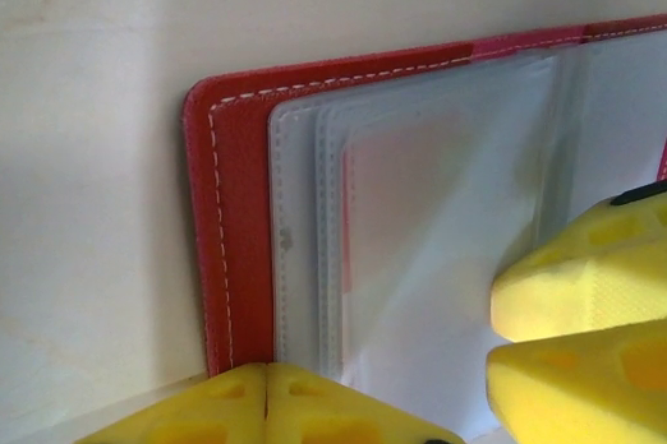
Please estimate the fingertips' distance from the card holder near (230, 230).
Approximately 3.5 cm.
